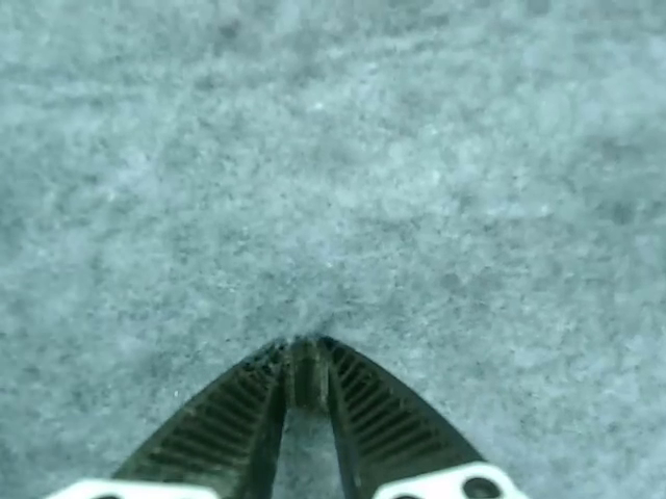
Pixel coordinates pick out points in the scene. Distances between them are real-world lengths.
A straight line from the spot at pixel (388,417) to the spot at pixel (213,107) would be 82 millimeters long.
As the crow flies, the spot at pixel (455,198) to the spot at pixel (81,81) is 96 millimeters.
Looking through the camera, the spot at pixel (388,417) is about 89 millimeters away.
Going straight from the spot at pixel (540,331) to the spot at pixel (341,153) covers 65 millimeters.
